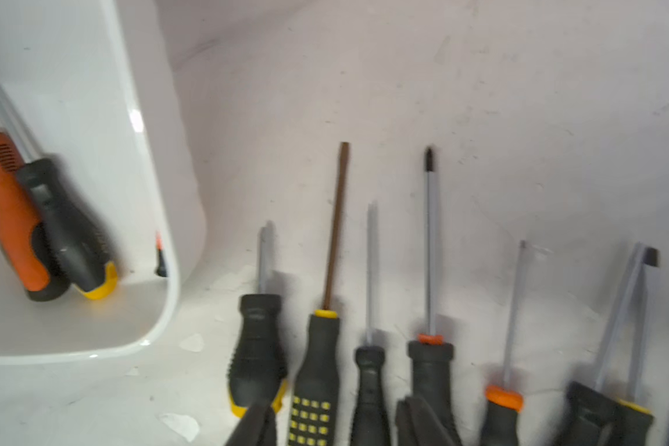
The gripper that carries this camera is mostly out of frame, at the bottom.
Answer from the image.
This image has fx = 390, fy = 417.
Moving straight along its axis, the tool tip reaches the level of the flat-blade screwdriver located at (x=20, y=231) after 13.9 cm.
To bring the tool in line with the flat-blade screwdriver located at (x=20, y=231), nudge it left.
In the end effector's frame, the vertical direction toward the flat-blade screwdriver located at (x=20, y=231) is down.
